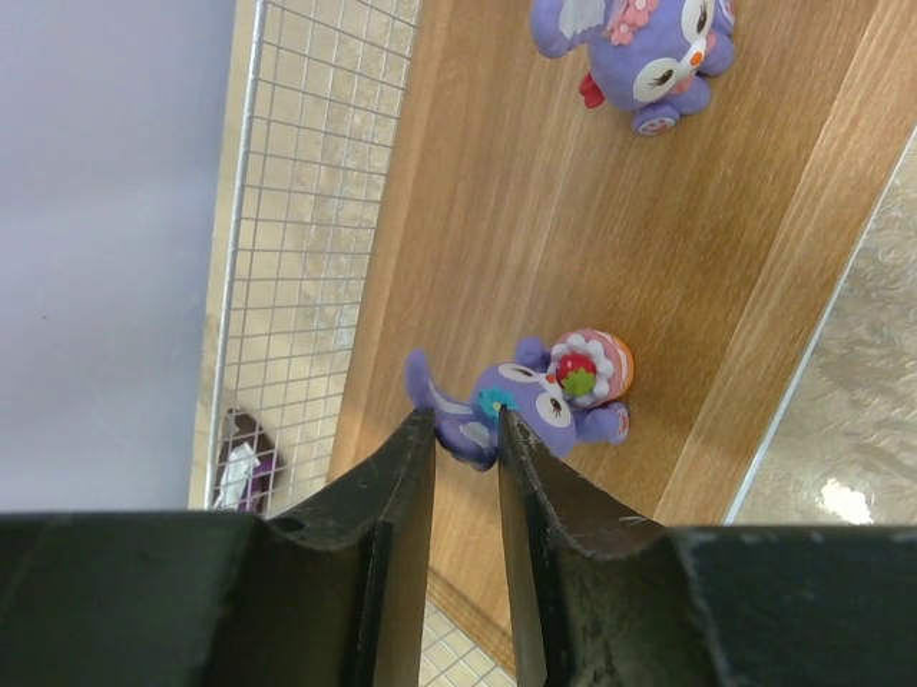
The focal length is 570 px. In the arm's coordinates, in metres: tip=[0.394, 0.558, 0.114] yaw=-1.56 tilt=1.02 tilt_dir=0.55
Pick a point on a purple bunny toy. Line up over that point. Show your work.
Purple bunny toy: pixel (651, 46)
Going straight down, the gripper lands at: (464, 419)
Offset right in the image ≈ 0.040 m
Offset up in the image ≈ 0.093 m
Image right, in the arm's axes = (cos(yaw), sin(yaw)) = (cos(-1.56), sin(-1.56)) = (0.011, -1.000)
Image up, in the arm's axes = (-sin(yaw), cos(yaw)) = (1.000, 0.011)
Move = offset right × image right + offset up × image up = 0.040 × (0.011, -1.000) + 0.093 × (1.000, 0.011) = (0.093, -0.039) m
Target = tip + move = (0.394, 0.558) + (0.093, -0.039) = (0.487, 0.519) m
Length of the move = √(0.093² + (-0.039)²) = 0.101 m
Lined up already (within 0.02 m)? 0.101 ≥ 0.02, so no
